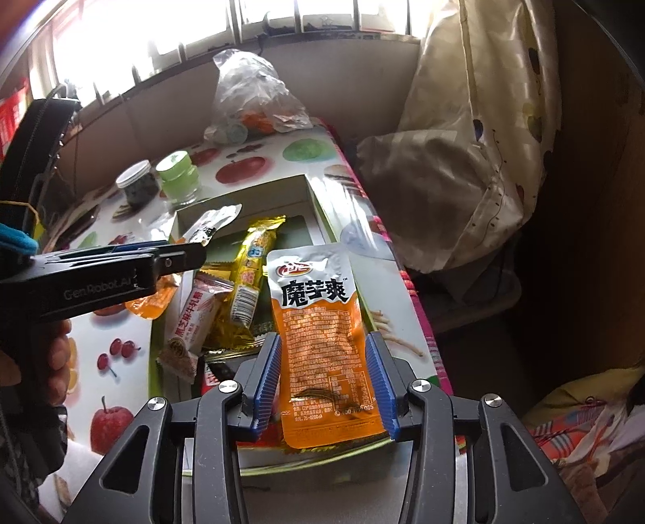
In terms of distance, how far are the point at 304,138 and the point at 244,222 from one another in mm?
241

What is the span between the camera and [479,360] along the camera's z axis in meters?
0.630

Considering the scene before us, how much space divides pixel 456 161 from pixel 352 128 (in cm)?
28.0

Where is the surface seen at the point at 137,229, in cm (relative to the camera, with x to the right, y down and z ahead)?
(-27.2, -6.6, 28.8)

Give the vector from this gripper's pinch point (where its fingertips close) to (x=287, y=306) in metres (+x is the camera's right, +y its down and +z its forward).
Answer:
(-0.021, -0.018, 0.010)

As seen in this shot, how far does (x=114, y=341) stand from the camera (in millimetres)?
178

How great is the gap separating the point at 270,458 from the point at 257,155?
0.412 meters

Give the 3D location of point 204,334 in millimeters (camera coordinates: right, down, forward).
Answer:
(-76, 39, 144)

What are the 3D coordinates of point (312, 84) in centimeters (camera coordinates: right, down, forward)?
(-2.1, -44.9, 46.0)

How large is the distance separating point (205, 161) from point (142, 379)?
39.2 centimetres

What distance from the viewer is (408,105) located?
47.3 centimetres

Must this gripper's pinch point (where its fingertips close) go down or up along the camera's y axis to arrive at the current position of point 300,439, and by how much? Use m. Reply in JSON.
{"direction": "down", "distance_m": 0.039}

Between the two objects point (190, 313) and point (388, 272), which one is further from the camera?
point (388, 272)

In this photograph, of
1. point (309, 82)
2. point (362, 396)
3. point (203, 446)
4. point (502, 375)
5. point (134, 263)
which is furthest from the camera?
point (502, 375)

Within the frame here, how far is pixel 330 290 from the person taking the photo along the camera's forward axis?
0.481 ft

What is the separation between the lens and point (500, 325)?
689mm

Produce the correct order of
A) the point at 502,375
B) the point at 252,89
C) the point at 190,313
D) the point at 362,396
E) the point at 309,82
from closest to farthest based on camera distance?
the point at 362,396
the point at 190,313
the point at 252,89
the point at 309,82
the point at 502,375

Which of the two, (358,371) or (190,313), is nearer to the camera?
(358,371)

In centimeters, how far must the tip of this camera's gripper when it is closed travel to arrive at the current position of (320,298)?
2.7

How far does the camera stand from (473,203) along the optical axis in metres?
0.415

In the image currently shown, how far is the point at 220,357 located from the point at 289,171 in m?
0.267

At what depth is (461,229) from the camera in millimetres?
435

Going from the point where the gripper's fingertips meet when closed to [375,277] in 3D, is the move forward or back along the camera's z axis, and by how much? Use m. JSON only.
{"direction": "forward", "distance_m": 0.071}

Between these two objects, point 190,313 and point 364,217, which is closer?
point 190,313

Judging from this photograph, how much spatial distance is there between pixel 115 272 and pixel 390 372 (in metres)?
0.116

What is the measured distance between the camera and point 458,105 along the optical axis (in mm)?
410

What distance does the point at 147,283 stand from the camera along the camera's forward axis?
9.2 cm
